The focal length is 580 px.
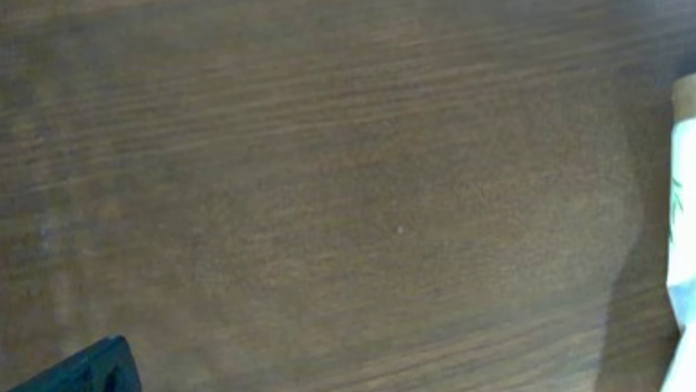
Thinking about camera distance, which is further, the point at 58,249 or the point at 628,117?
the point at 58,249

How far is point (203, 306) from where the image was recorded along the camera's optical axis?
356 millimetres

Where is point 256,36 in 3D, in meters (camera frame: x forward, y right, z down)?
(0.371, -0.056, -0.101)

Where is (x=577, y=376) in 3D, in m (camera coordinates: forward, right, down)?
(0.326, 0.132, 0.104)

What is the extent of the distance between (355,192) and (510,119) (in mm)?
105

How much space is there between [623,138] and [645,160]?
0.018 meters

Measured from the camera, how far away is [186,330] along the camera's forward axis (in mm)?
355

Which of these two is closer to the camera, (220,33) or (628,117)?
(628,117)

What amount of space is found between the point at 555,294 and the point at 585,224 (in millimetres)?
46

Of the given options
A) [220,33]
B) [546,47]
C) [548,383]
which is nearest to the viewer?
[548,383]

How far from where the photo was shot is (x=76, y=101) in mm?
379

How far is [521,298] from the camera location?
0.334 meters

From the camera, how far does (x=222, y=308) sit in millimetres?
354

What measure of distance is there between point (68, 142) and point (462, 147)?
0.240 metres

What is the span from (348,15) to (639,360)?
0.274 m

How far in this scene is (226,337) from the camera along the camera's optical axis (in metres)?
0.352

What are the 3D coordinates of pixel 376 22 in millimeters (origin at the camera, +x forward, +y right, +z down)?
(364, 19, -110)

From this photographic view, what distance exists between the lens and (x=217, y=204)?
1.187ft

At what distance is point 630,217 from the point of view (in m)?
0.332

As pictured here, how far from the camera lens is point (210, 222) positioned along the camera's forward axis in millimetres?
361

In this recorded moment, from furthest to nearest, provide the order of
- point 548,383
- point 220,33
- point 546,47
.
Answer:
point 220,33, point 546,47, point 548,383

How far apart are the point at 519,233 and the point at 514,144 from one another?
55 millimetres

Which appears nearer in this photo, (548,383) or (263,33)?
(548,383)
